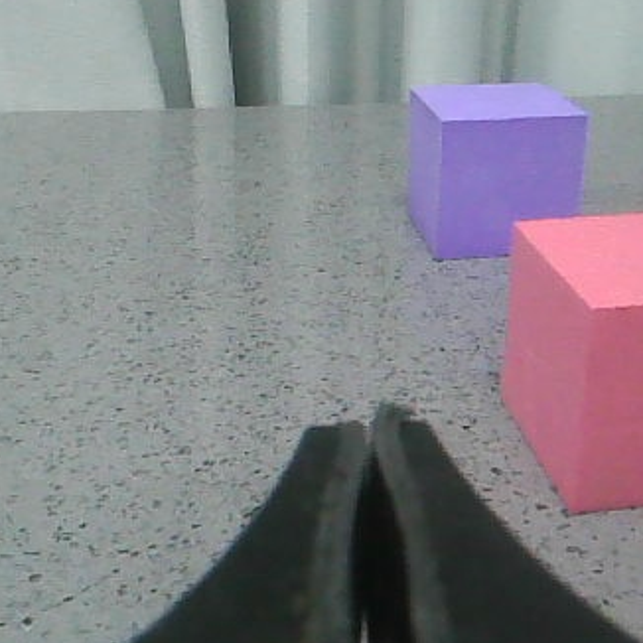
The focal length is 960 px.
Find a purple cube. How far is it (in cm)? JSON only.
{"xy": [496, 148], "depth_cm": 38.7}
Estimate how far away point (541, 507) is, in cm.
25.2
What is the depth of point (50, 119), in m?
0.606
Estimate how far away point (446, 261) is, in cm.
40.2
